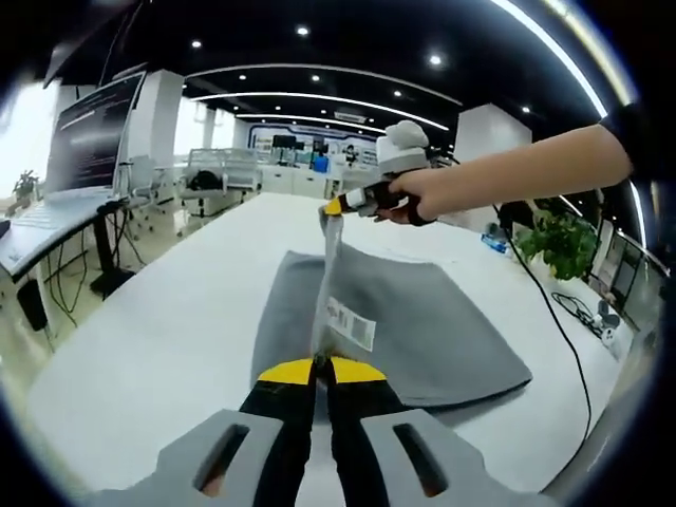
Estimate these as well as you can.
From the camera's viewpoint, the closer of the point at [505, 300] and the point at [177, 93] is the point at [505, 300].
Along the camera's viewing axis, the point at [517, 277] is 1.9 feet out.
The point at [149, 222] sits 7.7 feet from the camera.
The depth of the point at [402, 128] is 0.9 feet.
